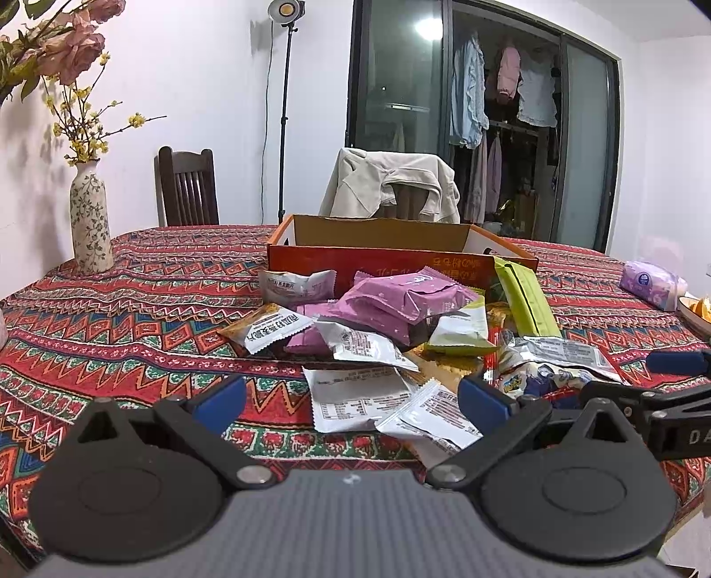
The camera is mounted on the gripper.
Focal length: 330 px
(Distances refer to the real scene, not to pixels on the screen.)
| measured distance point <126, 135> to point <461, 337> | 866 millimetres |
| point <462, 191> to point <329, 320> dist | 3432 millimetres |
| point <461, 337> distance from lens | 245 millimetres |
| depth reading for point <333, 219> | 556 millimetres |
| point <126, 135> vs point <371, 503> depth delta | 567 millimetres |
| depth of point <462, 191> | 3288 millimetres |
| nearer to lens (point <469, 150> / point <329, 320>) | point <329, 320> |
| point <371, 503> ↔ point <333, 219> distance | 532 millimetres |
